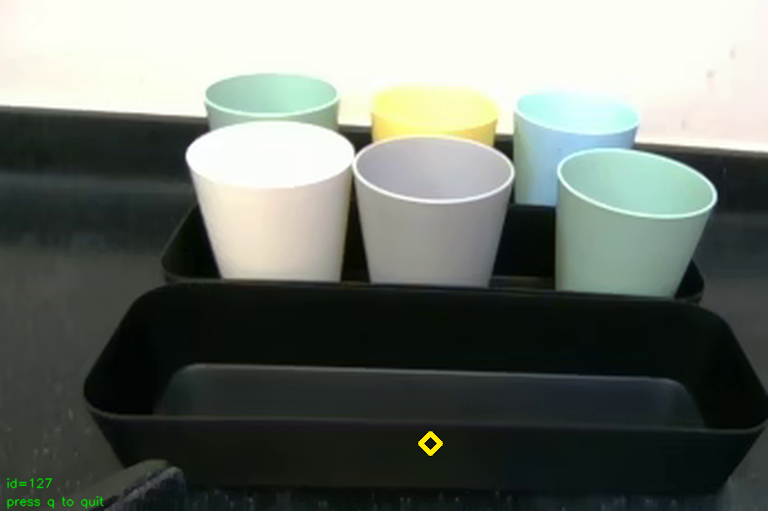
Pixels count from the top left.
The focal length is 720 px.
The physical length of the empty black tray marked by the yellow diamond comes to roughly 27.2 centimeters.
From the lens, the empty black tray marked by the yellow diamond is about 27.3 centimeters away.
